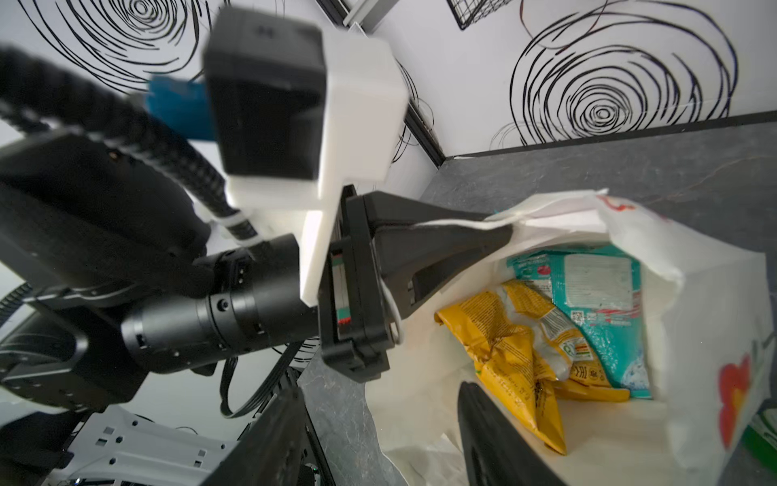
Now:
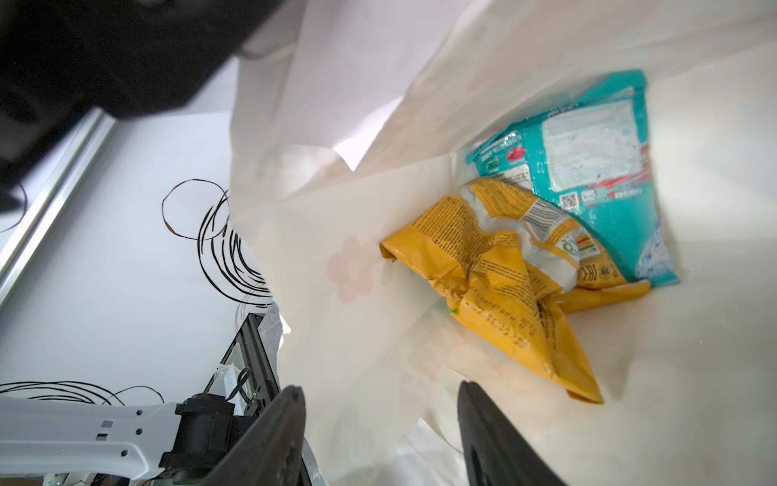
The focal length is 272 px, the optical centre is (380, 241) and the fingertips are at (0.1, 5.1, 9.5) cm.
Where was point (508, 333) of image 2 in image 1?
[511, 395]
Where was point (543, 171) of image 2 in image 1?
[561, 289]
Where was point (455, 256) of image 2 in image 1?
[484, 334]
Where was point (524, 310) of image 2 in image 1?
[524, 382]
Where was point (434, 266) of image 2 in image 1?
[469, 337]
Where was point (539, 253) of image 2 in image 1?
[546, 347]
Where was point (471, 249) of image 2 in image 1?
[497, 331]
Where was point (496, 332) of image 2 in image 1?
[503, 392]
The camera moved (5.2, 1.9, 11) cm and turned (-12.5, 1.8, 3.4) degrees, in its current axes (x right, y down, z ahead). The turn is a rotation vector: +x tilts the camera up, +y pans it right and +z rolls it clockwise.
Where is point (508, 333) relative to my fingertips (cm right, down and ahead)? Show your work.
Same point in image 1: (511, 395)
Lens distortion: small, but non-square pixels can throw off triangulation
Depth ≈ 15.9 cm
Right of the camera ≈ 7.5 cm
Down from the camera ≈ 5.0 cm
Offset = (right, down, depth) - fingertips = (7.5, 5.0, 15.9) - (0.1, 5.1, 9.5) = (7.4, -0.1, 6.4) cm
Between the fingers? no
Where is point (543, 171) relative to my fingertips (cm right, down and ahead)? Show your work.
Same point in image 1: (561, 289)
Lens distortion: small, but non-square pixels can throw off triangulation
Depth ≈ 21.1 cm
Right of the camera ≈ 12.7 cm
Down from the camera ≈ -5.1 cm
Offset = (right, down, depth) - fingertips = (12.7, -5.1, 21.1) - (0.1, 5.1, 9.5) = (12.6, -10.2, 11.6) cm
Between the fingers? no
